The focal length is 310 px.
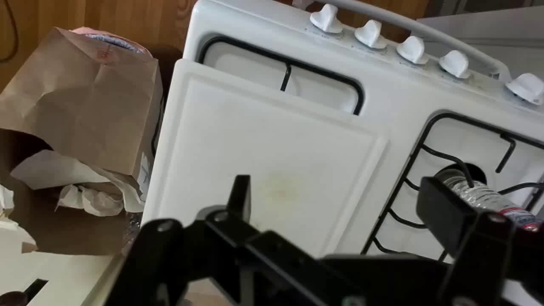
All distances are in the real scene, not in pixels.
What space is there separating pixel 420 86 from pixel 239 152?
0.266 metres

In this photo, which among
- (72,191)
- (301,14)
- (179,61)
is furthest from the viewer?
(72,191)

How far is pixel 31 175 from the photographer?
0.598 meters

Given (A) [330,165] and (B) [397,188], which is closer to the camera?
(A) [330,165]

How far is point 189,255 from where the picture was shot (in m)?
0.111

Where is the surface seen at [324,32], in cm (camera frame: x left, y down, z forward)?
(-7.0, -17.0, 43.6)

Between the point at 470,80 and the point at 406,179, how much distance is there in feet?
0.584

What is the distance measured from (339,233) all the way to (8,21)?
159.4 centimetres

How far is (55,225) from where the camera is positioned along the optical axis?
64.4cm

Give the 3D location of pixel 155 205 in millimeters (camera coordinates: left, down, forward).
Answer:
(166, 71, 435)

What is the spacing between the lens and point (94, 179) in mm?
637

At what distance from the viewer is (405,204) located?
51.2 cm

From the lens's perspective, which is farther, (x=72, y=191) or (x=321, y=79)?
(x=72, y=191)

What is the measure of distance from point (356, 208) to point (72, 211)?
1.989ft

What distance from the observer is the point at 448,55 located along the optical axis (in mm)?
472

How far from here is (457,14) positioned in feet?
3.642

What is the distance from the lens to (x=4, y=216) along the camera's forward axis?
1.681 ft

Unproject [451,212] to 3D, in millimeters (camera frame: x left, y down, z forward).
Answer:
(-73, 24, 129)

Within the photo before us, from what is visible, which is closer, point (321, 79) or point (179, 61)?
point (179, 61)

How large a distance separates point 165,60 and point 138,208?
58.4 centimetres

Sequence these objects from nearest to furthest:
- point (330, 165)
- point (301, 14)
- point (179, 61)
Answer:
point (179, 61) < point (330, 165) < point (301, 14)

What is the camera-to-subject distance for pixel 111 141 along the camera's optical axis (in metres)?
0.554

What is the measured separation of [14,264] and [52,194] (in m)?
0.269
